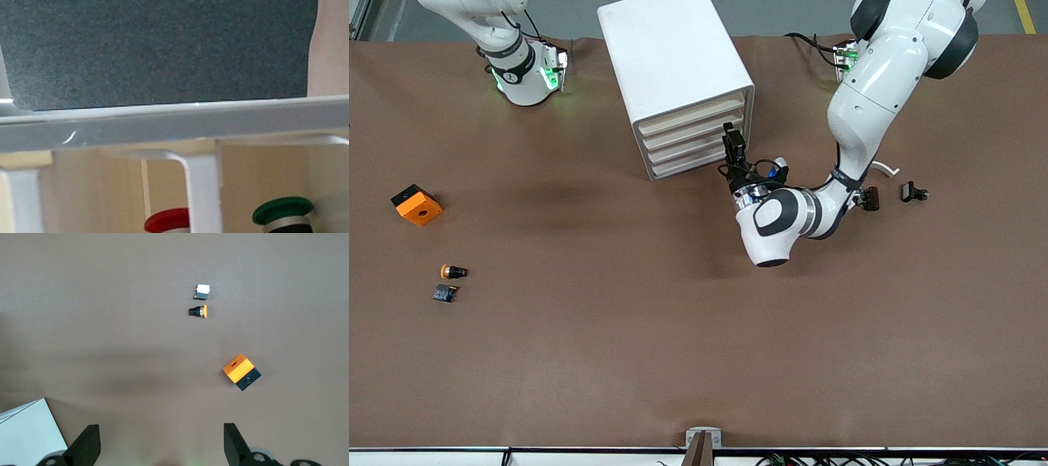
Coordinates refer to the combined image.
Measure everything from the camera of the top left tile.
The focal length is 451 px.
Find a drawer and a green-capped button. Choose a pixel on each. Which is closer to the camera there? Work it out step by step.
Drawer: at (204, 216), depth ≈ 17.1 cm
Green-capped button: at (283, 211), depth ≈ 27.1 cm
Comparison: 17.1 < 27.1
Answer: drawer
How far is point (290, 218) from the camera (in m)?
0.267
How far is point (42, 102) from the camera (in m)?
2.656
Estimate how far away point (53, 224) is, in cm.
17.6
